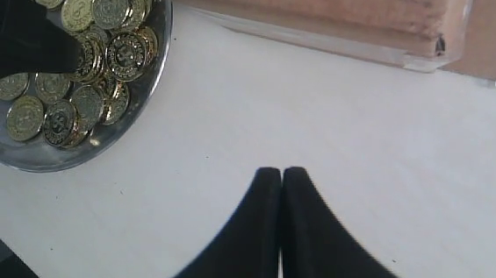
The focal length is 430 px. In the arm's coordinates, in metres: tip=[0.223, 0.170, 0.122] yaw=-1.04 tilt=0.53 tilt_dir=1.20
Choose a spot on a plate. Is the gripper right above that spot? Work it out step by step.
Plate: at (33, 155)
Spot straight below the gripper: (355, 148)
Offset right in the picture ≈ -0.228 m
Offset up in the picture ≈ -0.017 m
Picture right, in the arm's axes = (cos(yaw), sin(yaw)) = (cos(-1.04), sin(-1.04)) = (0.506, -0.862)
Picture up, in the arm's axes = (-sin(yaw), cos(yaw)) = (0.862, 0.506)
Move = offset right × picture right + offset up × picture up = -0.228 × (0.506, -0.862) + (-0.017) × (0.862, 0.506) = (-0.130, 0.188) m
Target = tip + move = (0.223, 0.170) + (-0.130, 0.188) = (0.093, 0.358) m
Distance to move = √((-0.130)² + 0.188²) = 0.229 m
Lined up (within 0.02 m)? 0.229 ≥ 0.02, so no
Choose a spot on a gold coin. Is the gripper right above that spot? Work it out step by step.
Gold coin: at (76, 17)
Spot straight below the gripper: (355, 148)
Offset right in the picture ≈ -0.205 m
Offset up in the picture ≈ 0.085 m
Picture right, in the arm's axes = (cos(yaw), sin(yaw)) = (cos(-1.04), sin(-1.04)) = (0.506, -0.862)
Picture up, in the arm's axes = (-sin(yaw), cos(yaw)) = (0.862, 0.506)
Move = offset right × picture right + offset up × picture up = -0.205 × (0.506, -0.862) + 0.085 × (0.862, 0.506) = (-0.030, 0.220) m
Target = tip + move = (0.223, 0.170) + (-0.030, 0.220) = (0.193, 0.390) m
Distance to move = √((-0.030)² + 0.220²) = 0.222 m
Lined up (within 0.02 m)? 0.222 ≥ 0.02, so no
